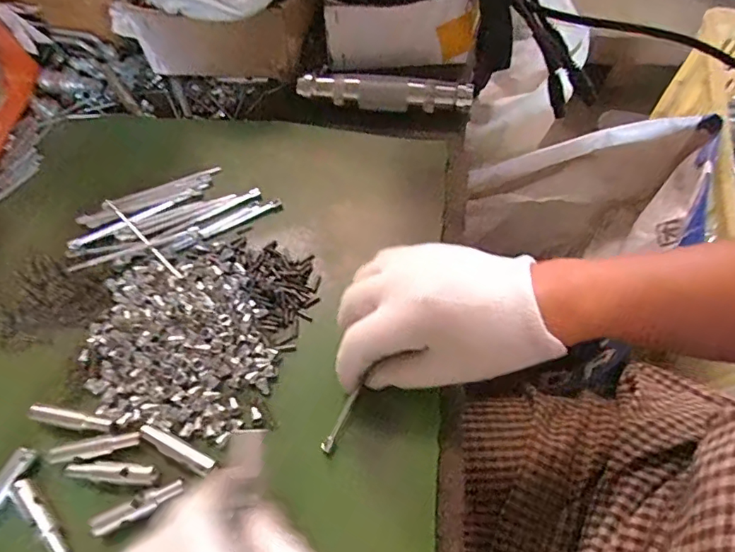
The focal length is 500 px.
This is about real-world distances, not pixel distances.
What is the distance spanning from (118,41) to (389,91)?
243mm

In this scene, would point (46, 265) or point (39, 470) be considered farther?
point (46, 265)

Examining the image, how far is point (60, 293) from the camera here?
341 millimetres

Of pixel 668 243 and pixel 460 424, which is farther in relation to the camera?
pixel 668 243

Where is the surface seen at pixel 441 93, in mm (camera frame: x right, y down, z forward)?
(59, -144, 397)

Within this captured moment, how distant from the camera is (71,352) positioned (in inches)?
12.82

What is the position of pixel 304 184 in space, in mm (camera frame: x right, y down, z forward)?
(-57, -82, 449)

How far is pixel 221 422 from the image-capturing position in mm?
301

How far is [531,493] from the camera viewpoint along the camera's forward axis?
406 millimetres

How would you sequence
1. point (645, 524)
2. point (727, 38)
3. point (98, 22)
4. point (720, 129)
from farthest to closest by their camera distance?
point (727, 38), point (720, 129), point (98, 22), point (645, 524)

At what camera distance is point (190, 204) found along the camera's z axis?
374mm

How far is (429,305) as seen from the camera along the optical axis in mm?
254

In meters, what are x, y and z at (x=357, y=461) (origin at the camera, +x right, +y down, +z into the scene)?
(-0.006, 0.108, 0.293)

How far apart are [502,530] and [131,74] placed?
0.495 meters

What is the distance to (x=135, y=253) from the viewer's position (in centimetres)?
35.4

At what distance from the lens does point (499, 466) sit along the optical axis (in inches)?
16.48

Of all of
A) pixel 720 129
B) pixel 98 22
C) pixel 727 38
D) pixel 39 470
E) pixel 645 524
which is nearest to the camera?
pixel 39 470

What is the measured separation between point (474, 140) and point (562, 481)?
0.379 metres

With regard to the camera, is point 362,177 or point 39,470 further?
point 362,177

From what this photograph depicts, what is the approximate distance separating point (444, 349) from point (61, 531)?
0.234 m

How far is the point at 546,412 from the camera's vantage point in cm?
44.7

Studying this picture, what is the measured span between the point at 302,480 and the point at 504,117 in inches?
18.33

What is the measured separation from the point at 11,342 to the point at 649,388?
0.502m
